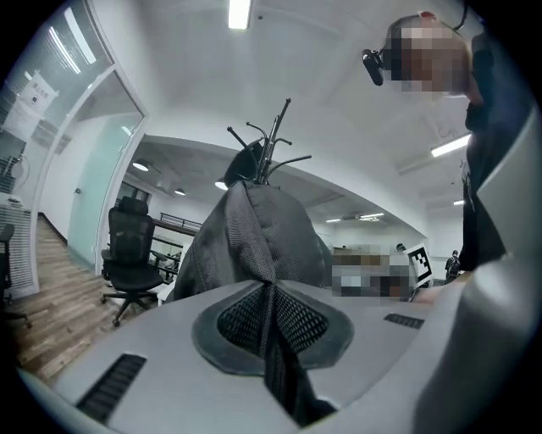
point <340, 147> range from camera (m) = 2.1
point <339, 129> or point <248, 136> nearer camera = point <248, 136>
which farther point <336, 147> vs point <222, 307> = point <336, 147>
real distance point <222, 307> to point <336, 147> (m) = 2.7
